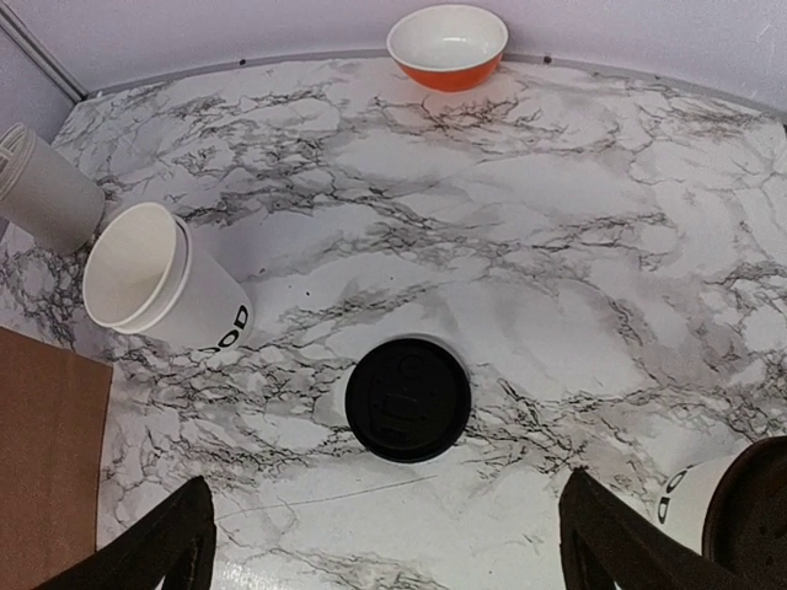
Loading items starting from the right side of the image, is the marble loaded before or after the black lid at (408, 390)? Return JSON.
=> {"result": "before"}
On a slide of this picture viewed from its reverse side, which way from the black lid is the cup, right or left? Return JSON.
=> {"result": "right"}
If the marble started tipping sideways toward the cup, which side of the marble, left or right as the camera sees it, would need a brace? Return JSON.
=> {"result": "left"}
